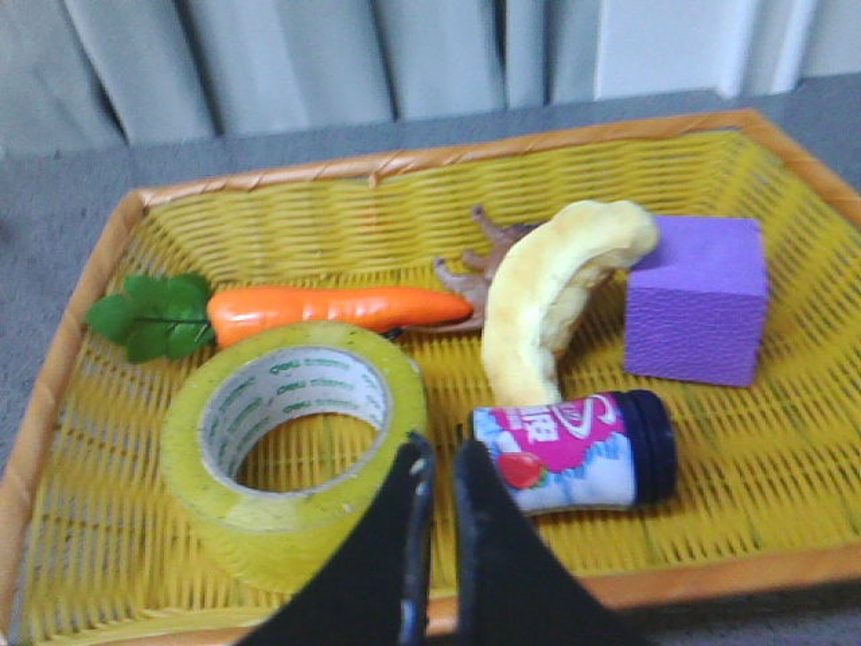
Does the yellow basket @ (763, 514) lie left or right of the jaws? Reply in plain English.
From what I can see, right.

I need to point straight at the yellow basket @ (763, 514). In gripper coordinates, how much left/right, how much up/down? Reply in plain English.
It's 0.139 m right and 0.108 m down.

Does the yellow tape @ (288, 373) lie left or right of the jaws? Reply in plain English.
From what I can see, left.

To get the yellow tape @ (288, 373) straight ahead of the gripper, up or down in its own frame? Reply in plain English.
In the tool frame, the vertical direction toward the yellow tape @ (288, 373) is down.

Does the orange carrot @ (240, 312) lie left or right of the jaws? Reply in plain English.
From what I can see, left.

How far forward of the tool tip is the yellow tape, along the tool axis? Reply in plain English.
0.190 m from the fingertips.

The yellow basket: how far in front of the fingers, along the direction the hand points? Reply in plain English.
Approx. 0.130 m.

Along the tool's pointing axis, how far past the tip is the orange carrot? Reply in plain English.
About 0.233 m, forward only.

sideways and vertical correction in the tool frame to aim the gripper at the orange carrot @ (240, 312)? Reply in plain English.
Move the gripper 0.102 m left and 0.055 m down.

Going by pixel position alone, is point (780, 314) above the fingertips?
Yes.

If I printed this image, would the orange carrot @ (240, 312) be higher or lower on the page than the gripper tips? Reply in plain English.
In the image, the orange carrot @ (240, 312) appears higher than the gripper tips.

